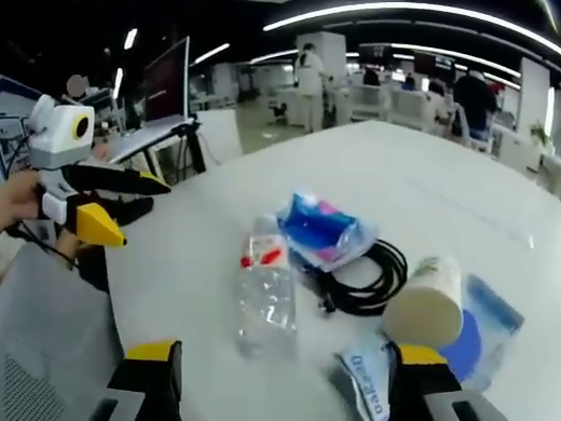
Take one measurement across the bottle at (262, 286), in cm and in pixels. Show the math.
Physical size ≈ 5.0 cm
Endpoints: (239, 286), (293, 287)
Size in the image = √((293 − 239)² + (287 − 286)²) = 54 px
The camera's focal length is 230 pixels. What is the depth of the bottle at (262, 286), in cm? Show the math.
Depth = focal length × physical size ÷ size in the image = 230 × 5.0 ÷ 54 = 21.3 cm
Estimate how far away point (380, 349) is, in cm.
17.8
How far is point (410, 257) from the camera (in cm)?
26.9
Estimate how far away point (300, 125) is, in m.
3.76
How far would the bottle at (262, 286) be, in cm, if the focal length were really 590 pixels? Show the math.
Depth = focal length × physical size ÷ size in the image = 590 × 5.0 ÷ 54 = 54.6 cm
